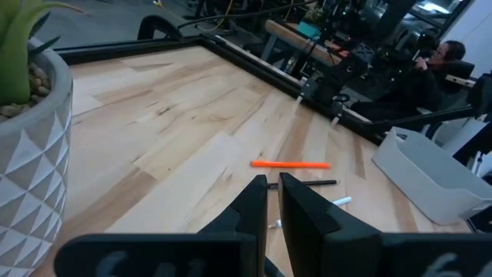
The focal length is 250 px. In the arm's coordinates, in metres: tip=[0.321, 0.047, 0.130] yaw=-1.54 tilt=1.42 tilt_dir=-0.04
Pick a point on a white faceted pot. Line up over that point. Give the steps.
White faceted pot: pixel (34, 133)
Where the gripper would land: below the image
Offset right in the image ≈ -0.098 m
Offset up in the image ≈ 0.003 m
Image right, in the arm's axes = (cos(yaw), sin(yaw)) = (cos(-1.54), sin(-1.54)) = (0.031, -1.000)
Image up, in the arm's axes = (-sin(yaw), cos(yaw)) = (1.000, 0.031)
Move = offset right * image right + offset up * image up = -0.098 * (0.031, -1.000) + 0.003 * (1.000, 0.031) = (0.000, 0.098) m
Goal = tip + move = (0.321, 0.047) + (0.000, 0.098) = (0.321, 0.145) m
Length of the move = sqrt(0.000^2 + 0.098^2) = 0.098 m
Lined up before the move (within 0.02 m)? 0.098 >= 0.02, so no
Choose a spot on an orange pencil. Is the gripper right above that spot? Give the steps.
Orange pencil: pixel (257, 162)
Where the gripper would land: below the image
Offset right in the image ≈ 0.056 m
Offset up in the image ≈ 0.204 m
Image right, in the arm's axes = (cos(yaw), sin(yaw)) = (cos(-1.54), sin(-1.54)) = (0.031, -1.000)
Image up, in the arm's axes = (-sin(yaw), cos(yaw)) = (1.000, 0.031)
Move = offset right * image right + offset up * image up = 0.056 * (0.031, -1.000) + 0.204 * (1.000, 0.031) = (0.206, -0.050) m
Goal = tip + move = (0.321, 0.047) + (0.206, -0.050) = (0.527, -0.003) m
Length of the move = sqrt(0.206^2 + (-0.050)^2) = 0.212 m
Lined up (within 0.02 m)? 0.212 >= 0.02, so no
